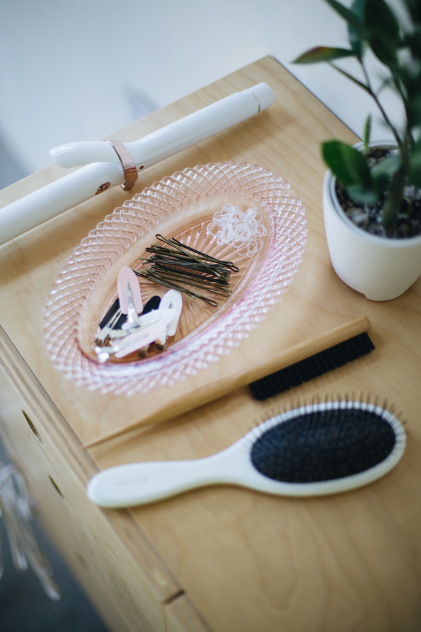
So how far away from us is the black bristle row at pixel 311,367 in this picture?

The camera depth at the black bristle row at pixel 311,367 is 43.8 centimeters.

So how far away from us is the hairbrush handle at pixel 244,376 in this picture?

The camera depth at the hairbrush handle at pixel 244,376 is 42.6 centimeters.

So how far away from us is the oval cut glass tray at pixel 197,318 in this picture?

The camera depth at the oval cut glass tray at pixel 197,318 is 47.2 centimeters.

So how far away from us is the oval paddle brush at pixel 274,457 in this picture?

The camera depth at the oval paddle brush at pixel 274,457 is 39.2 centimeters.

